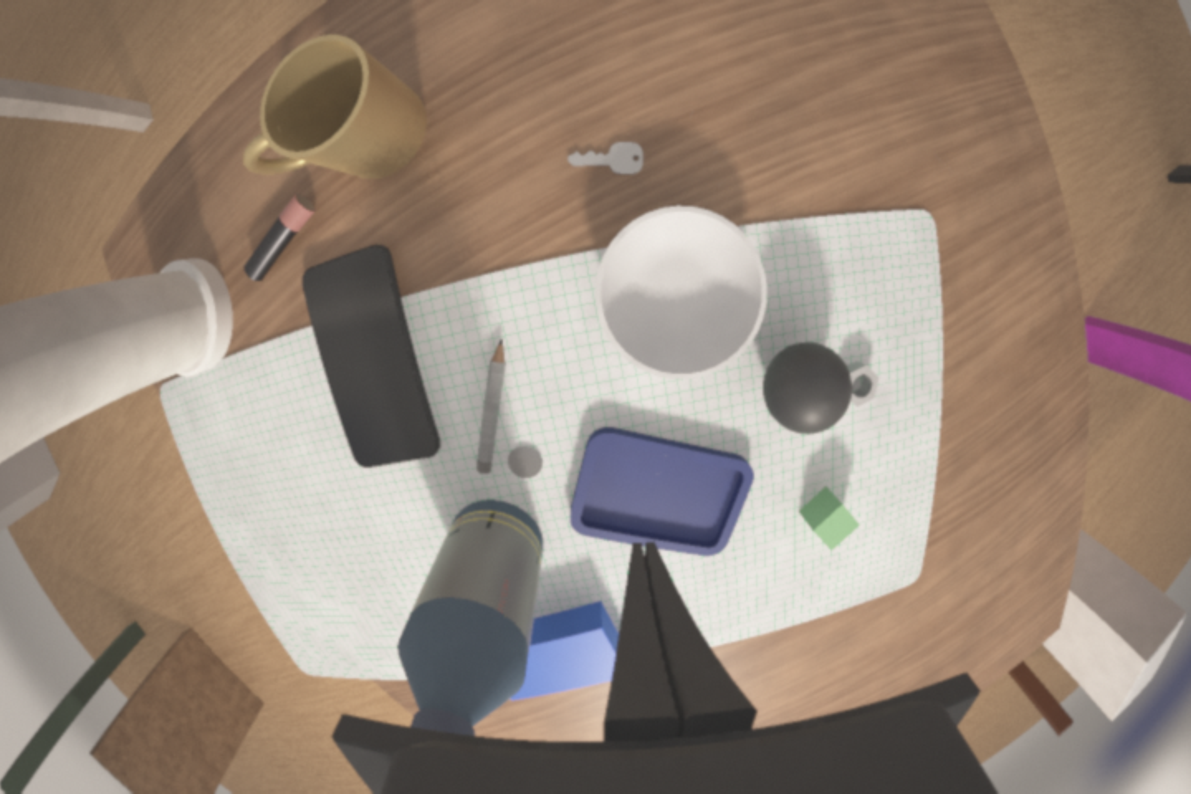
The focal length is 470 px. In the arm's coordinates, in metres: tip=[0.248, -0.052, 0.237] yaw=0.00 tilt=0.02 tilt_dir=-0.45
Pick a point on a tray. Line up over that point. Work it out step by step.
Tray: pixel (659, 492)
Where the gripper would land: (614, 379)
Offset right in the image ≈ 0.030 m
Offset up in the image ≈ -0.079 m
Image right, in the arm's axes = (cos(yaw), sin(yaw)) = (cos(0.00), sin(0.00)) = (1.000, 0.000)
Image up, in the arm's axes = (-sin(yaw), cos(yaw)) = (0.000, 1.000)
Move = offset right · image right + offset up · image up = 0.030 · (1.000, 0.000) + (-0.079) · (0.000, 1.000) = (0.030, -0.079) m
Goal = tip + move = (0.248, -0.052) + (0.030, -0.079) = (0.278, -0.131) m
Distance to move = √(0.030² + (-0.079)²) = 0.085 m
Lined up before moving (within 0.02 m)? 0.085 ≥ 0.02, so no
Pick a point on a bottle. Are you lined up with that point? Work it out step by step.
Bottle: pixel (473, 617)
Where the gripper would land: (614, 379)
Offset right in the image ≈ -0.074 m
Offset up in the image ≈ -0.087 m
Image right, in the arm's axes = (cos(yaw), sin(yaw)) = (cos(0.00), sin(0.00)) = (1.000, 0.000)
Image up, in the arm's axes = (-sin(yaw), cos(yaw)) = (0.000, 1.000)
Move = offset right · image right + offset up · image up = -0.074 · (1.000, 0.000) + (-0.087) · (0.000, 1.000) = (-0.074, -0.087) m
Goal = tip + move = (0.248, -0.052) + (-0.074, -0.087) = (0.174, -0.139) m
Distance to move = √((-0.074)² + (-0.087)²) = 0.114 m
Lined up (within 0.02 m)? 0.114 ≥ 0.02, so no
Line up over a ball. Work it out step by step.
Ball: pixel (808, 387)
Where the gripper would land: (614, 379)
Offset right in the image ≈ 0.106 m
Offset up in the image ≈ 0.007 m
Image right, in the arm's axes = (cos(yaw), sin(yaw)) = (cos(0.00), sin(0.00)) = (1.000, 0.000)
Image up, in the arm's axes = (-sin(yaw), cos(yaw)) = (0.000, 1.000)
Move = offset right · image right + offset up · image up = 0.106 · (1.000, 0.000) + 0.007 · (0.000, 1.000) = (0.106, 0.007) m
Goal = tip + move = (0.248, -0.052) + (0.106, 0.007) = (0.354, -0.045) m
Distance to move = √(0.106² + 0.007²) = 0.106 m
Lined up before moving (within 0.02 m)? 0.106 ≥ 0.02, so no
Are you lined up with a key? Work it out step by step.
Key: pixel (612, 159)
Where the gripper would land: (614, 379)
Offset right in the image ≈ 0.001 m
Offset up in the image ≈ 0.135 m
Image right, in the arm's axes = (cos(yaw), sin(yaw)) = (cos(0.00), sin(0.00)) = (1.000, 0.000)
Image up, in the arm's axes = (-sin(yaw), cos(yaw)) = (0.000, 1.000)
Move = offset right · image right + offset up · image up = 0.001 · (1.000, 0.000) + 0.135 · (0.000, 1.000) = (0.001, 0.135) m
Goal = tip + move = (0.248, -0.052) + (0.001, 0.135) = (0.249, 0.083) m
Distance to move = √(0.001² + 0.135²) = 0.135 m
Lined up (within 0.02 m)? 0.135 ≥ 0.02, so no
